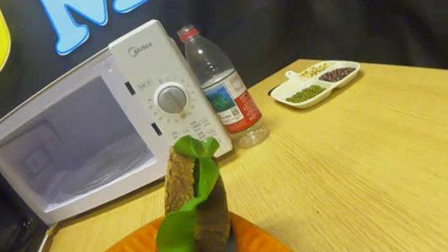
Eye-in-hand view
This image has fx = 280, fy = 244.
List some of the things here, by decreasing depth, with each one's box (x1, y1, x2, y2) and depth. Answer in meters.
1. white divided food tray: [270, 60, 360, 109], 0.526 m
2. plastic water bottle: [177, 25, 270, 149], 0.383 m

